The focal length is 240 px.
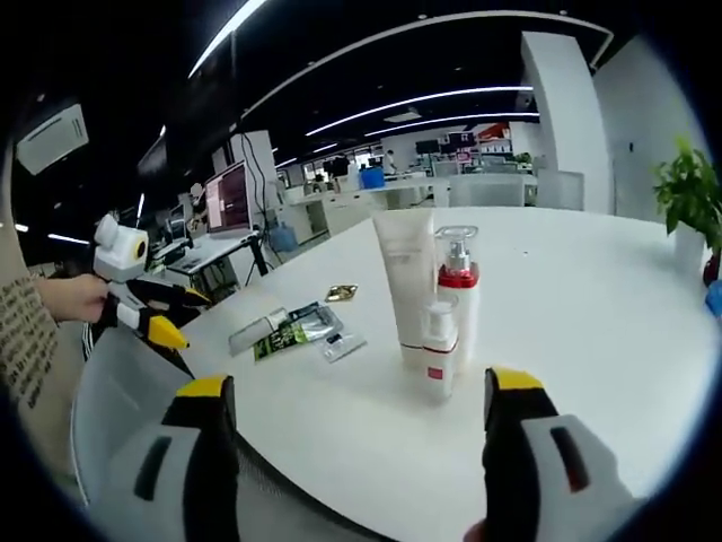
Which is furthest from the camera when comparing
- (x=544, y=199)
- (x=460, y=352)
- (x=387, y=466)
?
(x=544, y=199)

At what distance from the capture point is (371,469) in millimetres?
159

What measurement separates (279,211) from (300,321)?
3.687 meters

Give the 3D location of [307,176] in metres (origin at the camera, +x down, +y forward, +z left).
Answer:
(-2.248, 5.305, 1.231)

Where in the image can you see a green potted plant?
[690, 192]

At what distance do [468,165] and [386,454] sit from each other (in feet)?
16.092

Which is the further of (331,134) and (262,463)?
(331,134)

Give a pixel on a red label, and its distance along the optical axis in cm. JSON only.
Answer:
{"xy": [436, 373], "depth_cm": 19.4}

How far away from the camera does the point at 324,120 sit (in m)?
4.513

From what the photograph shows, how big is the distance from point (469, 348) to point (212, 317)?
562 mm

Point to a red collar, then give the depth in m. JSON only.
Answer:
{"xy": [459, 277], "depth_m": 0.197}

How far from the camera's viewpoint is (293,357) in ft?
1.092

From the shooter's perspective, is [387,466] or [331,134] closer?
[387,466]

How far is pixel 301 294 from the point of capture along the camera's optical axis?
532 mm

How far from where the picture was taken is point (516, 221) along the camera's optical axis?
692 mm

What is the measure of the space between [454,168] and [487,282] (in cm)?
352.1

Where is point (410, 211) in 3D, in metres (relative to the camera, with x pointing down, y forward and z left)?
(-0.054, 0.210, -0.047)

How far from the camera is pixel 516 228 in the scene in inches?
24.96

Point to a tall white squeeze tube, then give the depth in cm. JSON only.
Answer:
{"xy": [405, 282], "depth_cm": 23.2}

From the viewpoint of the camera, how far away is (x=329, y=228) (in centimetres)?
331.1

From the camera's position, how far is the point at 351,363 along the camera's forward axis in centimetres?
30.4
